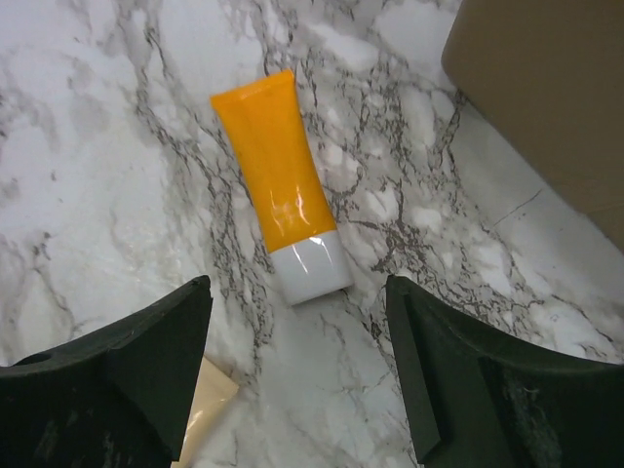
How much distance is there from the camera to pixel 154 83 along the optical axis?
21.3 centimetres

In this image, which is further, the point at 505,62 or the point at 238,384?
the point at 238,384

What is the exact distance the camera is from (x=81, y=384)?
6.7 centimetres

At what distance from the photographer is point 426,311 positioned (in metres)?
0.104

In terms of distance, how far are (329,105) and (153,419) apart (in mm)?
168

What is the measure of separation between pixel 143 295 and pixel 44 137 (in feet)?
0.353

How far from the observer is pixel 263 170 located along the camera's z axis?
0.188 m

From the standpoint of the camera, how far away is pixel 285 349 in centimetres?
19.6

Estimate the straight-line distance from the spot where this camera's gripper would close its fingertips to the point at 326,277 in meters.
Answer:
0.032

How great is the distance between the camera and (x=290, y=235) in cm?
18.1

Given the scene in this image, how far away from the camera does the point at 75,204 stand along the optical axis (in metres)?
0.209

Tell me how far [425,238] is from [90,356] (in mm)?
161

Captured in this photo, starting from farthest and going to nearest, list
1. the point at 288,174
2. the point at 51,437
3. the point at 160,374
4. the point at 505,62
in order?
1. the point at 288,174
2. the point at 505,62
3. the point at 160,374
4. the point at 51,437

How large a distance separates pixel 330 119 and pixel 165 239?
110 millimetres

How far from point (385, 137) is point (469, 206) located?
5.6 cm

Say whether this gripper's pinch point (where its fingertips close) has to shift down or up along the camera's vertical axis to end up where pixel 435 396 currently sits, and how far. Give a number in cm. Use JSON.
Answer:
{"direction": "down", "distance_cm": 2.0}

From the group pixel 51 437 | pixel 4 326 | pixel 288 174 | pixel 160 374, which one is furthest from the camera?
pixel 4 326

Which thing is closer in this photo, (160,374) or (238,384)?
(160,374)

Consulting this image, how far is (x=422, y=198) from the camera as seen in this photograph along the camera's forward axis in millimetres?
199

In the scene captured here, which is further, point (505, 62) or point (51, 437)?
point (505, 62)

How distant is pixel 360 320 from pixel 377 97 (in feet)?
0.390

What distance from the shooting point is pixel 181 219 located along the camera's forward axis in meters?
0.205

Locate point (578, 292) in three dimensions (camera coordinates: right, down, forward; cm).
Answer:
(13.3, 2.8, 19.1)

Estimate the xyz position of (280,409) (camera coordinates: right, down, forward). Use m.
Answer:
(-0.018, 0.088, 0.194)

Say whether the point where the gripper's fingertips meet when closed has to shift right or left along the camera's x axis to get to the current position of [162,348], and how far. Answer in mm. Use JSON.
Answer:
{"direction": "left", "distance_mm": 35}

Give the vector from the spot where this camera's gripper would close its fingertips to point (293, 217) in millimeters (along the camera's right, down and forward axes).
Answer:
(-4, -28, 33)

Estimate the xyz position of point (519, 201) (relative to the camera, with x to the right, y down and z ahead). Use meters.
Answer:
(0.106, -0.018, 0.196)
